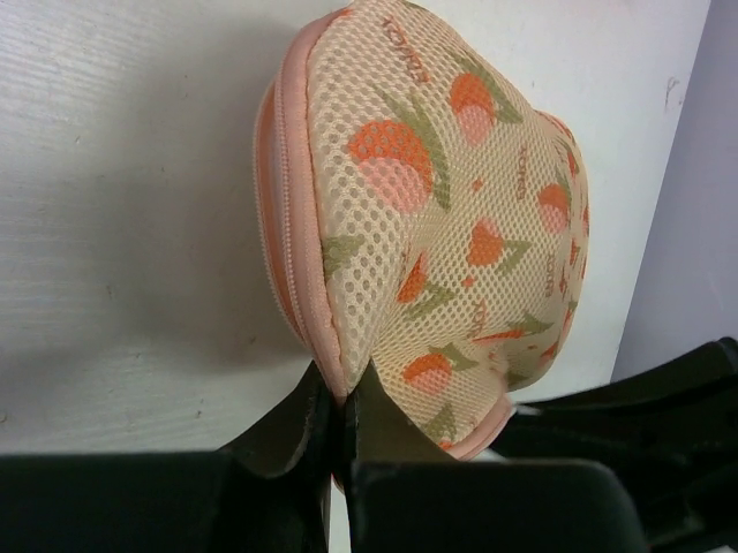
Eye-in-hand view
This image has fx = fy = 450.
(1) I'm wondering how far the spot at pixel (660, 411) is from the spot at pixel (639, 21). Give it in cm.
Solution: Roughly 40.6 centimeters in a straight line.
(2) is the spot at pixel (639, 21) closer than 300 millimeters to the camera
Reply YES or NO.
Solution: NO
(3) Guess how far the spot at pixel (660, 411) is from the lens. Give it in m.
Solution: The depth is 0.194 meters.
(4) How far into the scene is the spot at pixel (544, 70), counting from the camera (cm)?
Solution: I'd say 31.4 centimeters.
